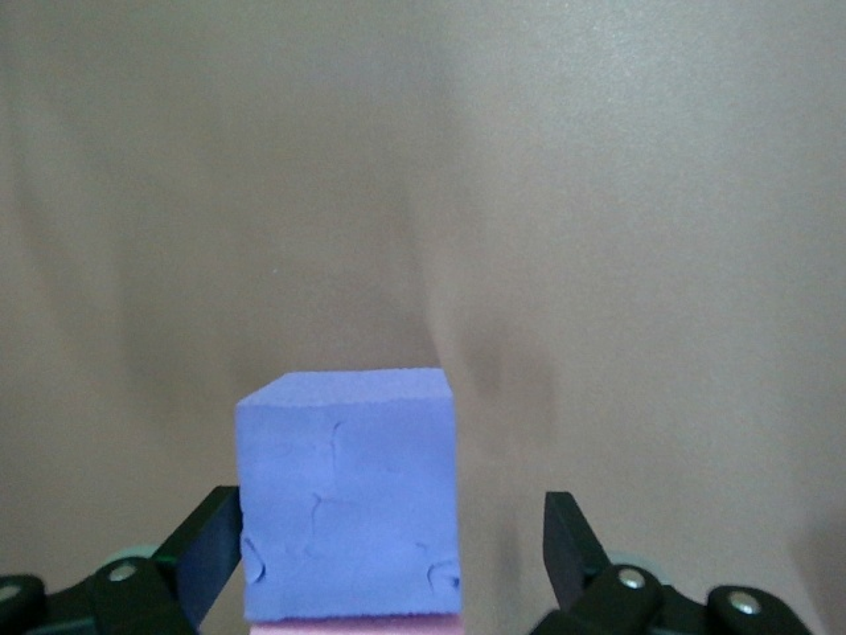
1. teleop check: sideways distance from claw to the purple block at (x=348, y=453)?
left: 0.4in
